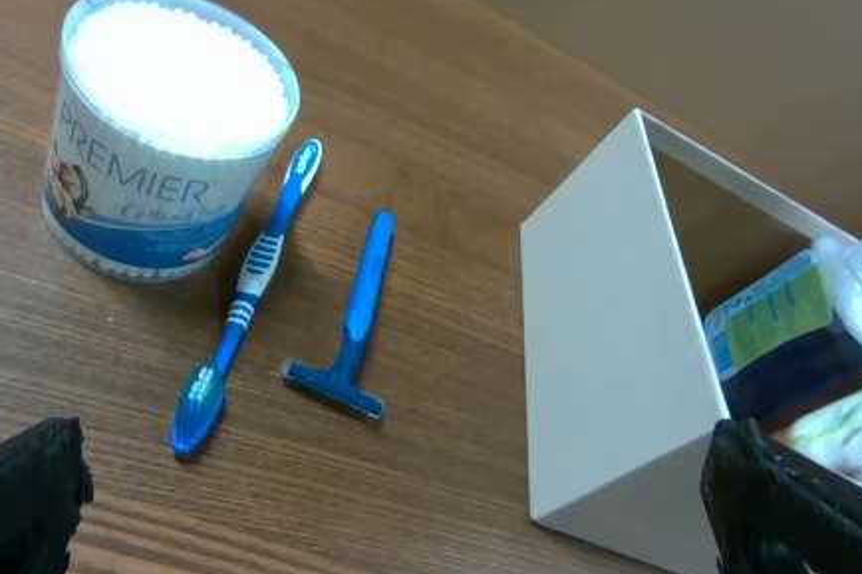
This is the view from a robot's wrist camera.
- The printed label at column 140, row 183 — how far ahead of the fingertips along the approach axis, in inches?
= 4.8
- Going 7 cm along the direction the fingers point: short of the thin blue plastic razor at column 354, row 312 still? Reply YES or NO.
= YES
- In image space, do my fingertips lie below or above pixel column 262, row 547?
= above
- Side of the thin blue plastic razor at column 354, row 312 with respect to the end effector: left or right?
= left
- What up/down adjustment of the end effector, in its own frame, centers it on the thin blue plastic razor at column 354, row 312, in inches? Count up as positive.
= -3.5
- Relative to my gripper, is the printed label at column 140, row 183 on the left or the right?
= left
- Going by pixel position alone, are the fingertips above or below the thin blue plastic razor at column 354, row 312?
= below
